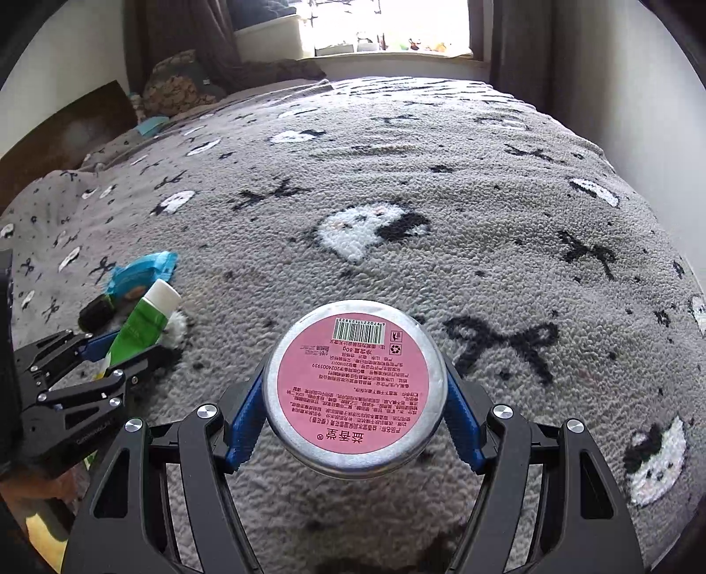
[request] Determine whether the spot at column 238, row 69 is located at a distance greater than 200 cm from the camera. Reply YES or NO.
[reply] NO
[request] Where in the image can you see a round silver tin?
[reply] column 353, row 388
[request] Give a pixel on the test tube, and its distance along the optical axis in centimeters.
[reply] test tube not found
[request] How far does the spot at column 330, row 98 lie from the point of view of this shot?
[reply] 58.3 cm
